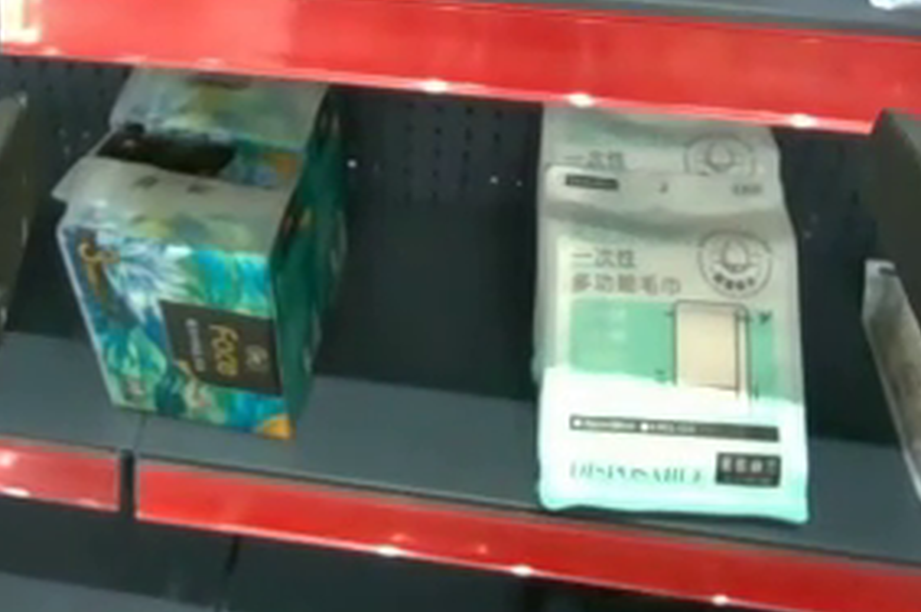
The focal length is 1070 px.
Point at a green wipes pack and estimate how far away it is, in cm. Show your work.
Pixel: (665, 323)
Edge pixels: (537, 312), (794, 320)
Size in the image = √((794 − 537)² + (320 − 312)²) = 257 px
Actual size ≈ 16.6 cm
Depth = focal length × actual size / size in the image = 1070 × 16.6 / 257 = 69.1 cm
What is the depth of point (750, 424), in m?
0.677
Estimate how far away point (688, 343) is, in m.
0.689
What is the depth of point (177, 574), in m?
0.976
